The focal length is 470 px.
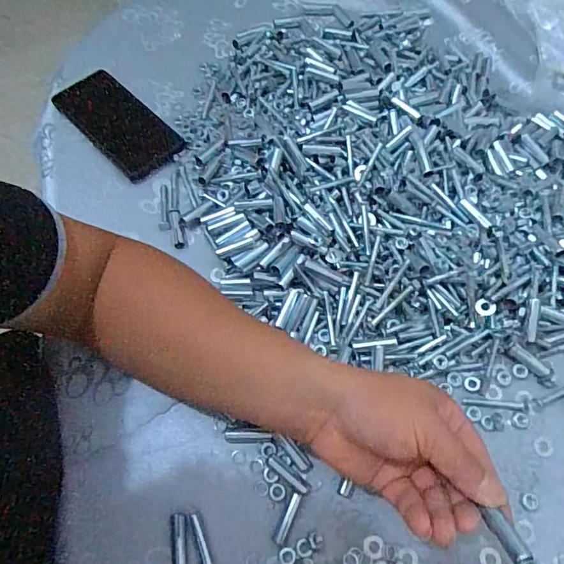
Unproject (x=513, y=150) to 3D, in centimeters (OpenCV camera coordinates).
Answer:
(25.0, -14.2, 50.2)

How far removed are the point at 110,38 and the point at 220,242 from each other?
0.363 m

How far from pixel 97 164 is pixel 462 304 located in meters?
0.412

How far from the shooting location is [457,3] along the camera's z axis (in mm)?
652

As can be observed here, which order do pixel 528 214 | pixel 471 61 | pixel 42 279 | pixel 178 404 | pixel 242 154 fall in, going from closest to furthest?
pixel 42 279 → pixel 178 404 → pixel 528 214 → pixel 242 154 → pixel 471 61

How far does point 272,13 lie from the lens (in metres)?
0.628

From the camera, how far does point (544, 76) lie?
57.5 centimetres

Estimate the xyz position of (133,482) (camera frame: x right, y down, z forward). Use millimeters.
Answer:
(-120, 162, 376)

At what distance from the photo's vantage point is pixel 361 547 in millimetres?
358

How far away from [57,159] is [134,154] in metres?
0.088

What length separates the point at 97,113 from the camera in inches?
21.32

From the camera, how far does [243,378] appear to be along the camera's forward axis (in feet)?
1.042

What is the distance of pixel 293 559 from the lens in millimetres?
351

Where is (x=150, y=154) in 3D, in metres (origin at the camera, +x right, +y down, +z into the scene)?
(-0.147, -0.143, 0.521)

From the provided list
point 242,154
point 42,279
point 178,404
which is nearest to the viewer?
point 42,279

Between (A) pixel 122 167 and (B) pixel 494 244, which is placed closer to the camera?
(B) pixel 494 244

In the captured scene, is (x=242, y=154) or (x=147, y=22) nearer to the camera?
(x=242, y=154)

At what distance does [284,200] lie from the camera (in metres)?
0.471

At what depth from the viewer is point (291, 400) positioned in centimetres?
30.7

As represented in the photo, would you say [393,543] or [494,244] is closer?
[393,543]

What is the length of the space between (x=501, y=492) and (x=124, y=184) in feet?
1.463

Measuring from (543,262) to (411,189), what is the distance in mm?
139

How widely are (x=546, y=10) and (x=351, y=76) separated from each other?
0.957 ft
